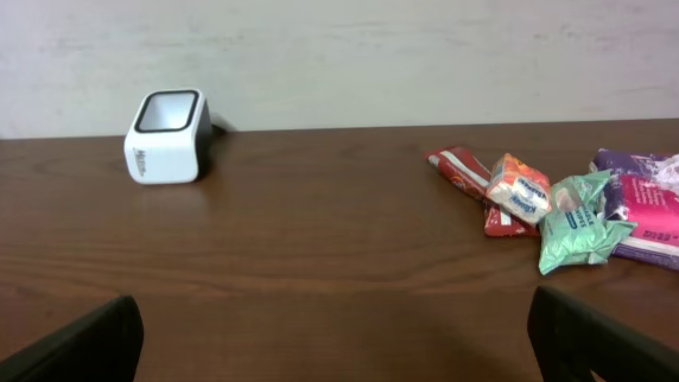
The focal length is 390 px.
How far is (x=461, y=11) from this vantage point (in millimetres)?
523

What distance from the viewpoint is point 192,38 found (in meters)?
0.53

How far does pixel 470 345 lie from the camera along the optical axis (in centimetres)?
27.7

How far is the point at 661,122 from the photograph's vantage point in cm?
60.0

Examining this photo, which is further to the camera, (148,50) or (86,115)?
(86,115)

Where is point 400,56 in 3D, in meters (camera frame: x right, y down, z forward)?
(0.088, -0.194, 0.554)

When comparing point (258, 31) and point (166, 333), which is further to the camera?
point (258, 31)

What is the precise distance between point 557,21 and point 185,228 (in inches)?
21.89

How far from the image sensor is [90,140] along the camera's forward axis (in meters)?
0.60

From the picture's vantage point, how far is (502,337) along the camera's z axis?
11.10 inches

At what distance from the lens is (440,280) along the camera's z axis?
332 mm

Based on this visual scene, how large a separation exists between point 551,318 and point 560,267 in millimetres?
294

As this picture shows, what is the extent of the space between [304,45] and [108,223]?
341 millimetres

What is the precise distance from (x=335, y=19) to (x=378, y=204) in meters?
0.27

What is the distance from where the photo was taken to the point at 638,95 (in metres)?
0.59

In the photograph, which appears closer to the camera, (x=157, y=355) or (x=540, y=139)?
(x=157, y=355)

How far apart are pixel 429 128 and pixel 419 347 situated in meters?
0.40

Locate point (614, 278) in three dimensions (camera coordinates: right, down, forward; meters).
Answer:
(0.230, 0.073, 0.328)

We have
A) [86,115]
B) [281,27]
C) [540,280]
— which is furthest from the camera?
[86,115]

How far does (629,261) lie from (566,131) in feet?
0.97

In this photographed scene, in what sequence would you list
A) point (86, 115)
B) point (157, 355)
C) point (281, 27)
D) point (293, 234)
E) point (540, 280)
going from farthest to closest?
point (86, 115) → point (281, 27) → point (293, 234) → point (540, 280) → point (157, 355)

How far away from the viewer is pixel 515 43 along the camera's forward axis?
54.9 centimetres

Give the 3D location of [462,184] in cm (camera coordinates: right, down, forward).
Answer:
(13.9, -0.8, 44.2)
